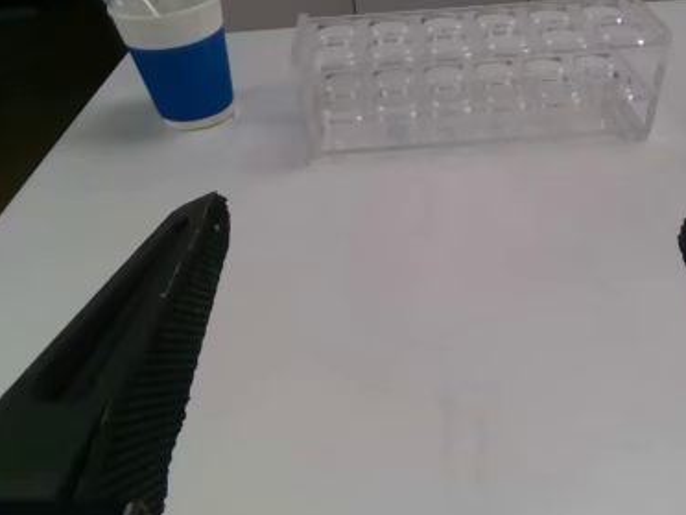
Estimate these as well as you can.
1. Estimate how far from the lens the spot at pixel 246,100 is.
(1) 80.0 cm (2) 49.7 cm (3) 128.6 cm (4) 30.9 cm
(2) 49.7 cm
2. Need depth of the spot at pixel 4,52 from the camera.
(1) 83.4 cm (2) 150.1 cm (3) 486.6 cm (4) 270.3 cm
(4) 270.3 cm
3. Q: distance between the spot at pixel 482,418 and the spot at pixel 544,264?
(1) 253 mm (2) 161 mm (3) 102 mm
(3) 102 mm
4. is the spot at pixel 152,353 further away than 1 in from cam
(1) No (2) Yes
(2) Yes
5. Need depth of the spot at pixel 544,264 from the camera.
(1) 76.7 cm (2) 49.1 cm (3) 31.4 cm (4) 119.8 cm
(3) 31.4 cm
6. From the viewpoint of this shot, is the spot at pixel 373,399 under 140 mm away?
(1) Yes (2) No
(2) No
